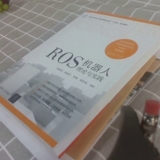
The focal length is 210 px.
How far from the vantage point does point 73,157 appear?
0.818 ft

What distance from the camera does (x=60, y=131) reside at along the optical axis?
0.787ft

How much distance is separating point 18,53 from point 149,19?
29.2 cm

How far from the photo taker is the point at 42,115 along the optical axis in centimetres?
26.2

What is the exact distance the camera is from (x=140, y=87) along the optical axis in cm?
30.8

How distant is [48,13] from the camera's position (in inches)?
22.39

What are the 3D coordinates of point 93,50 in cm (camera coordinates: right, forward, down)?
(2.3, 33.4, -4.8)

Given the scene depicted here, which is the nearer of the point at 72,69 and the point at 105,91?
the point at 105,91

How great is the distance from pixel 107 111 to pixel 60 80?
0.267 feet

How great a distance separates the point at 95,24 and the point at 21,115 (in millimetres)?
219

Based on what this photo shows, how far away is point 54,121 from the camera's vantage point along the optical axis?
0.825ft

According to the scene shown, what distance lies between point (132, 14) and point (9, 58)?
28.8cm

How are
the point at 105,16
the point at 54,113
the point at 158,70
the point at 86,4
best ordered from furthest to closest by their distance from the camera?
the point at 86,4
the point at 105,16
the point at 158,70
the point at 54,113

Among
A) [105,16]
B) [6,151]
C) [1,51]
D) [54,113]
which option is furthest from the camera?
[1,51]

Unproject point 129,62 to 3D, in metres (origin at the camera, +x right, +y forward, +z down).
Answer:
(0.072, 0.295, -0.025)

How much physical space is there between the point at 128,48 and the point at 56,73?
0.117 m

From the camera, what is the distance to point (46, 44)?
384mm

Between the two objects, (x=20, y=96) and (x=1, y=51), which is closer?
(x=20, y=96)

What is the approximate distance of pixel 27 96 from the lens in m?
0.294

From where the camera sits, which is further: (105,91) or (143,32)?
(143,32)

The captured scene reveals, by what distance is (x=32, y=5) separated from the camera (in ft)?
2.069

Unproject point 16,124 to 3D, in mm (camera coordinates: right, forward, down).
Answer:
(-94, 309, 66)

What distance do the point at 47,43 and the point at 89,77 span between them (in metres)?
0.132
